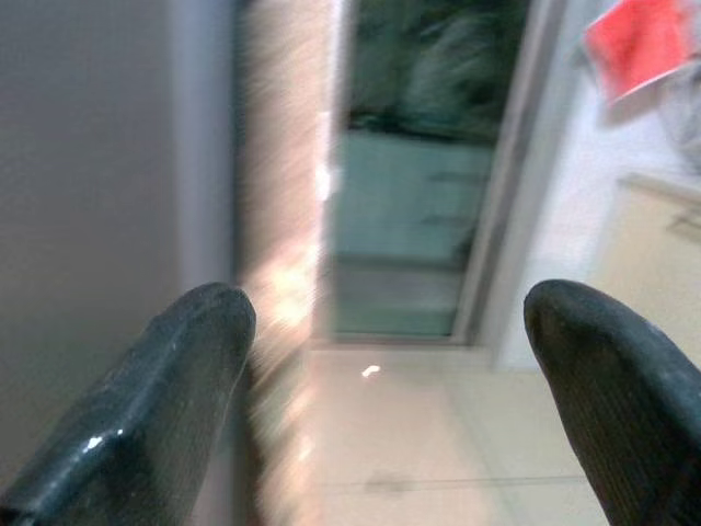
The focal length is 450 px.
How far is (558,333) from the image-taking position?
83 millimetres

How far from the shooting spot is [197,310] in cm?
8.1

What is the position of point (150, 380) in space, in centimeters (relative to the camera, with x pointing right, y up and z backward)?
(-3.0, -1.7, -6.4)

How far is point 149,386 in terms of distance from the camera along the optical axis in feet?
0.206

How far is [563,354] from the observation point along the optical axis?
0.274ft

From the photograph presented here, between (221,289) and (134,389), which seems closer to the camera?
(134,389)

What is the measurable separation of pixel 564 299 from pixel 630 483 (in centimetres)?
3.0

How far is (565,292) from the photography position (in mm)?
84

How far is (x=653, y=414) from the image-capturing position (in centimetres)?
6.3

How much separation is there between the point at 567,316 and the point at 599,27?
1.243m

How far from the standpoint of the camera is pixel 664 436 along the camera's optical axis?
6.1 centimetres

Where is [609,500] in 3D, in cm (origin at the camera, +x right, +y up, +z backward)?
(4.0, -3.8, -7.1)

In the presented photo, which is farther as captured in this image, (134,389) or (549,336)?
(549,336)

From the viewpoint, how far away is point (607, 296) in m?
0.084

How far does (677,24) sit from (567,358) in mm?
1304

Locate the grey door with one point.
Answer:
(88, 164)
